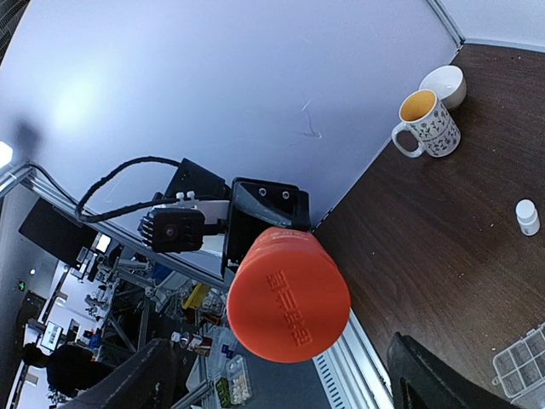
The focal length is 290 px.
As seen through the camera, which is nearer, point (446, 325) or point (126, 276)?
point (446, 325)

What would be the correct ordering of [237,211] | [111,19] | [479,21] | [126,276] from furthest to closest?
[126,276]
[479,21]
[111,19]
[237,211]

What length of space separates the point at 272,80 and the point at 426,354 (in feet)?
2.094

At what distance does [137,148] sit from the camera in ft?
2.023

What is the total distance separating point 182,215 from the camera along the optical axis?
0.230 meters

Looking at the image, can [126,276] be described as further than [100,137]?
Yes

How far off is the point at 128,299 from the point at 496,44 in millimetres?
4611

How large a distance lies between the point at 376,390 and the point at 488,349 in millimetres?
193

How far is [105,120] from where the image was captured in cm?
56.7

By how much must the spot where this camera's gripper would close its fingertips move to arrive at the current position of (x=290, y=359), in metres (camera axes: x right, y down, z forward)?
(0.004, 0.012, 0.017)

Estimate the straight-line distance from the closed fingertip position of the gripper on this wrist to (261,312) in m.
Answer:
0.022

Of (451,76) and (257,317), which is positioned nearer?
(257,317)

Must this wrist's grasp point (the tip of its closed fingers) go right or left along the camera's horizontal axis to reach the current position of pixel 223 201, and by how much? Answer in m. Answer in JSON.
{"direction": "left", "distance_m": 0.053}

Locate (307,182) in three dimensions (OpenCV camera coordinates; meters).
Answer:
(0.081, -0.050, 0.745)

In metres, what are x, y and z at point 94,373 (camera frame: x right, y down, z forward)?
(-1.669, 1.565, 1.950)

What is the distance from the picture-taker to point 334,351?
0.498 metres

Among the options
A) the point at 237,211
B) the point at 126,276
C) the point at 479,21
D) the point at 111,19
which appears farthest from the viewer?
the point at 126,276

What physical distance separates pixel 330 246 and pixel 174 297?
709 millimetres

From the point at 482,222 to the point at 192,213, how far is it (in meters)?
0.441

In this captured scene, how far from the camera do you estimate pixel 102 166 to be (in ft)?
2.009

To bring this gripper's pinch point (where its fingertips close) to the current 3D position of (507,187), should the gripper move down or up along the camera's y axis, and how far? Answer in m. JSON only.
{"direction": "up", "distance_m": 0.079}

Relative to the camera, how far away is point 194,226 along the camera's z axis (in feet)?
0.779

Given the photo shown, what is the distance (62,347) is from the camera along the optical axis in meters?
1.939

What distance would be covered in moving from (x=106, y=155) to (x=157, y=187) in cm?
15.5

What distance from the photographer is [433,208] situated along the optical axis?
0.491m

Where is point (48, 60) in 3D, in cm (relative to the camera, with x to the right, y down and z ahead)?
(-52.2, -32.5, 45.9)

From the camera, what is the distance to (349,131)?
27.90 inches
